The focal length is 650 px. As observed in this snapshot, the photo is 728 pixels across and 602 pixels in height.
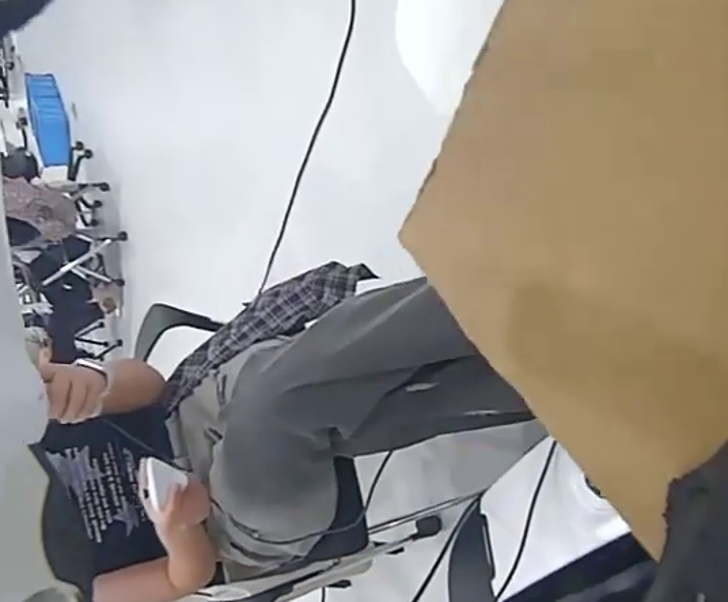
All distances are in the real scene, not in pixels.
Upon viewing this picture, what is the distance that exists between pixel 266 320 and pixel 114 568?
459 mm

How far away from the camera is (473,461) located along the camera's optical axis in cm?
121.9

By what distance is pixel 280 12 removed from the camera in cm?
201.4

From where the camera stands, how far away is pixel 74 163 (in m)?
3.987

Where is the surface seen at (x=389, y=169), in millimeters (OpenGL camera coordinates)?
(58, 315, -1642)

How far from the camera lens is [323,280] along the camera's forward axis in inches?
44.75

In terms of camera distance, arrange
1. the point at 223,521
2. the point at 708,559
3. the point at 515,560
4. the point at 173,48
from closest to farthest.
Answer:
the point at 708,559
the point at 515,560
the point at 223,521
the point at 173,48

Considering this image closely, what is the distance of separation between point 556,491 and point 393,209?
102.5 centimetres

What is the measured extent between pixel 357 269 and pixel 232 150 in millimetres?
1405

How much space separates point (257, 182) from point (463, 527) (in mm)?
1602

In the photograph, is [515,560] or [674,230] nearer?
[674,230]

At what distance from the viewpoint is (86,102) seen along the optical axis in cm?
391.9

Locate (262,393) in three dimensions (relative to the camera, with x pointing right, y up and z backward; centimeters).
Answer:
(-12.6, -11.3, -79.4)

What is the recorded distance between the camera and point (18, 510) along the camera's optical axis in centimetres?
9.8

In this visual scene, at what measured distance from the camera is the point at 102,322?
3.679 meters

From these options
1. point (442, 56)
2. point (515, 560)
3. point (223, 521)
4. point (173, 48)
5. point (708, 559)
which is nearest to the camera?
point (708, 559)

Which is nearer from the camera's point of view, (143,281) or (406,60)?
(406,60)

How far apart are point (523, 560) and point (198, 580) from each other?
534 mm

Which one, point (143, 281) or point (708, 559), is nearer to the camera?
point (708, 559)

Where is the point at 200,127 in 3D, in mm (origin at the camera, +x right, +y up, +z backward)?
(-627, 653, -2629)

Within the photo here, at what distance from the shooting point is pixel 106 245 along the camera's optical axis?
12.667 feet

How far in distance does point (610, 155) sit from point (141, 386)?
1016 mm

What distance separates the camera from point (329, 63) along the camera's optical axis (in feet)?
5.989
